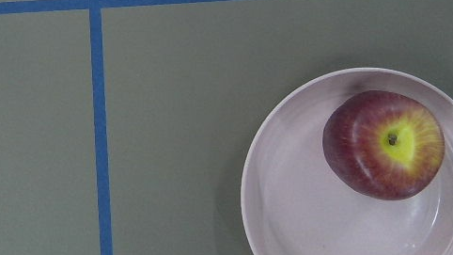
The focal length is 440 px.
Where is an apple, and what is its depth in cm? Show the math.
Location: (383, 144)
Endpoints: (363, 193), (402, 95)
Size in pixels = √((402 − 363)² + (193 − 95)²) = 105 px
True size ≈ 7.4 cm
Distance from the camera = focal length × true size / size in pixels = 440 × 7.4 / 105 = 31.0 cm
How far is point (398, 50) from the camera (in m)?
0.371
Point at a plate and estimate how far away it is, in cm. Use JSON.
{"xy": [317, 233], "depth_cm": 35.6}
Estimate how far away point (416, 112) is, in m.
0.302
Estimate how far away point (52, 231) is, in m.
0.365
